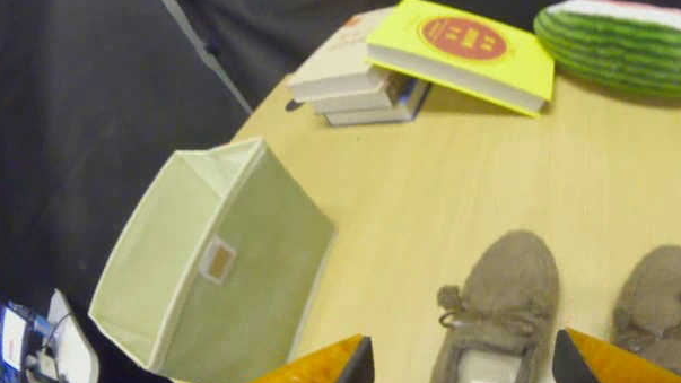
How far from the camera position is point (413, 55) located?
1.509 ft

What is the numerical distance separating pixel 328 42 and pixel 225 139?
66.9 centimetres

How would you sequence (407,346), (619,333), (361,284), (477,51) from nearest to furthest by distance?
1. (619,333)
2. (407,346)
3. (361,284)
4. (477,51)

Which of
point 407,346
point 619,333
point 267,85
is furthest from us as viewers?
point 267,85

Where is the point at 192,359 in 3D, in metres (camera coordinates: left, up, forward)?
(0.146, -0.162, 0.281)

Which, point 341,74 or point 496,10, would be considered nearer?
point 341,74

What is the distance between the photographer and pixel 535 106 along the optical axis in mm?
437

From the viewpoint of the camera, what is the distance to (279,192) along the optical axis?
397 mm

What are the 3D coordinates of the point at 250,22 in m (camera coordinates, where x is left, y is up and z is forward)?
(0.291, 0.528, 0.923)

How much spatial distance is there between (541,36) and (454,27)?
0.14m

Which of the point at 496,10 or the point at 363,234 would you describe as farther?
the point at 496,10

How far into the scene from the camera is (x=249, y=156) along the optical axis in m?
0.37

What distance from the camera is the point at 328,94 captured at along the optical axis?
1.869 ft

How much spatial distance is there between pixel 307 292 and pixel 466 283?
207mm

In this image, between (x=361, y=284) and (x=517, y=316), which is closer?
(x=517, y=316)

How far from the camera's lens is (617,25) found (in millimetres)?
317

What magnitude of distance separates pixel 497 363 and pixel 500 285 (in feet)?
0.23

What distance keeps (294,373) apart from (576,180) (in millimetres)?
372

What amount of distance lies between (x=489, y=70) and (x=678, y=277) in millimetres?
373

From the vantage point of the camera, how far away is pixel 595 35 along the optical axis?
13.78 inches

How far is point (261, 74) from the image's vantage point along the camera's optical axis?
108.8 cm

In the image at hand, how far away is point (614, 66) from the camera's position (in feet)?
1.16

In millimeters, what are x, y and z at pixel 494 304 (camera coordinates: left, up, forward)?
(-110, -98, 246)
